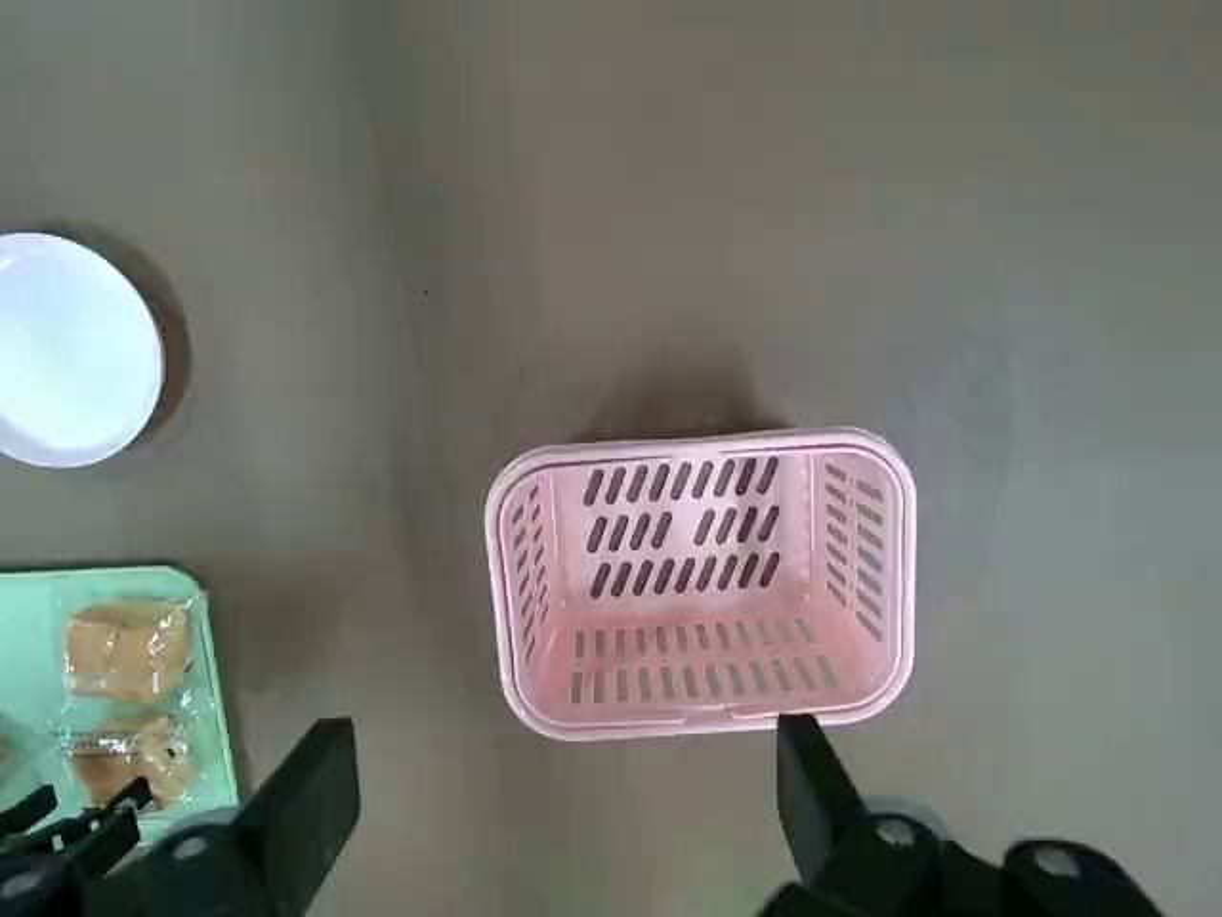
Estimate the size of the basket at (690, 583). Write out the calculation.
Actual size ≈ 26.9 cm
Opposite edges: (496, 598), (913, 571)
Size in the image = √((913 - 496)² + (598 - 571)²) = 418 px
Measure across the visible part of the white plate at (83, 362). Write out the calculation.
Actual size ≈ 17.3 cm
Opposite edges: (82, 247), (82, 465)
Size in the image = 465 - 247 = 218 px
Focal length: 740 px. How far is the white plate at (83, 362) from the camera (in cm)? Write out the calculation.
Distance = focal length × actual size / size in the image = 740 × 17.3 / 218 = 58.7 cm
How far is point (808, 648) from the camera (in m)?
0.562
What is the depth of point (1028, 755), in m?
0.659
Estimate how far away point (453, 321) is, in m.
0.589
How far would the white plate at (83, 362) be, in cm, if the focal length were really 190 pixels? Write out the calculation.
Distance = focal length × actual size / size in the image = 190 × 17.3 / 218 = 15.1 cm
